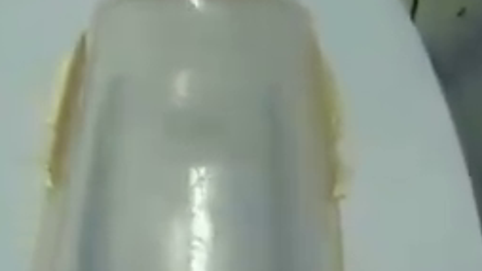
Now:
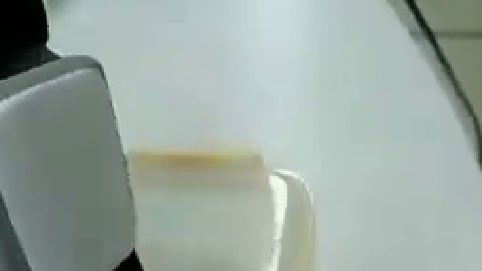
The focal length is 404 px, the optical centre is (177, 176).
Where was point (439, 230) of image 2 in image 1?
[390, 78]
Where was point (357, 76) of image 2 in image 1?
out of view
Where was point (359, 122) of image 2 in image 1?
out of view
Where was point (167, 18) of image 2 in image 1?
out of view
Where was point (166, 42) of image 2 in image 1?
out of view
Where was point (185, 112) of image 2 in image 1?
out of view
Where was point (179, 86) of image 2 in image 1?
out of view
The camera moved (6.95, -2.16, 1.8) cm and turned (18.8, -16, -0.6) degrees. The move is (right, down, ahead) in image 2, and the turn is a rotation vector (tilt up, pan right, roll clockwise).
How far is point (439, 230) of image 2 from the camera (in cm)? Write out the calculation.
Match in image 1: (390, 78)
Lens distortion: too large to triangulate
Depth ≈ 19.5 cm
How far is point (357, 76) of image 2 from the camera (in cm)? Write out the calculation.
Match in image 1: out of view, so can't triangulate
Depth ≈ 30.3 cm
